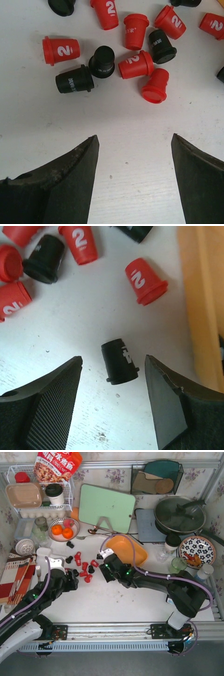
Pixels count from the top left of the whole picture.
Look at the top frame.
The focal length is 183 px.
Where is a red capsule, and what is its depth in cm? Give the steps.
Position in the image: (154, 86)
Endpoints: (148, 101), (167, 72)
Apparent span = √((167 − 148)² + (101 − 72)²) = 35 px
Real span ≈ 4.8 cm
Depth = focal length × real span ÷ apparent span = 183 × 4.8 ÷ 35 = 25.1 cm
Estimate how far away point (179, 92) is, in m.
0.285
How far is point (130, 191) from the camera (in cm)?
26.0
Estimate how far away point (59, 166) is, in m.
0.086
